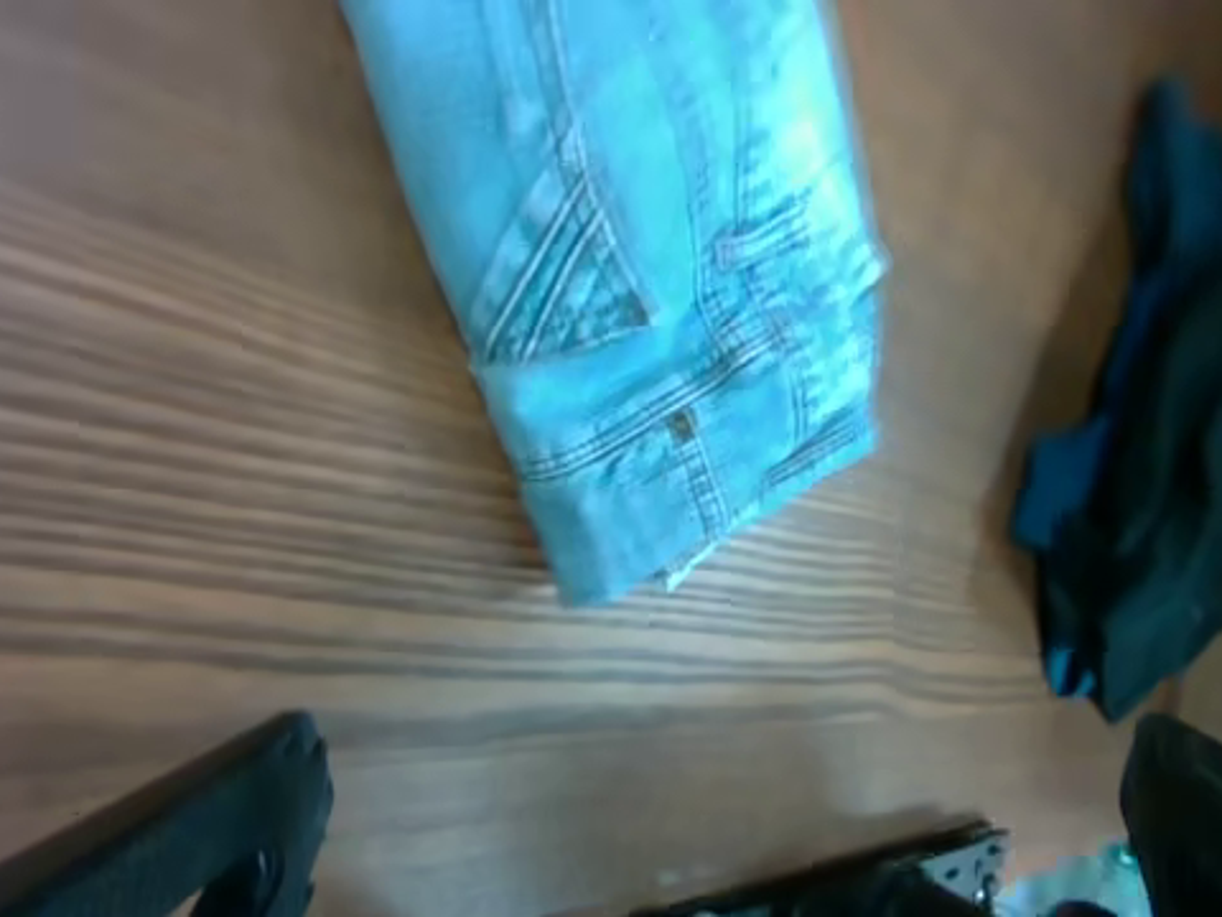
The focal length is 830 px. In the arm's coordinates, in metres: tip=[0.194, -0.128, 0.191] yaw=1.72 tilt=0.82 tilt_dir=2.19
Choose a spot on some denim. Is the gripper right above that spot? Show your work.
Denim: at (619, 131)
Where the gripper would land: (245, 508)
Error right in the image ≈ 0.097 m
Error up in the image ≈ 0.117 m
Image right, in the arm's axes = (cos(yaw), sin(yaw)) = (cos(1.72), sin(1.72)) = (-0.149, 0.989)
Image up, in the arm's axes = (-sin(yaw), cos(yaw)) = (-0.989, -0.149)
Move = error right × image right + error up × image up = 0.097 × (-0.149, 0.989) + 0.117 × (-0.989, -0.149) = (-0.130, 0.079) m
Target = tip + move = (0.194, -0.128) + (-0.130, 0.079) = (0.064, -0.049) m
Distance to move = √((-0.130)² + 0.079²) = 0.152 m
Lined up (within 0.02 m)? 0.152 ≥ 0.02, so no
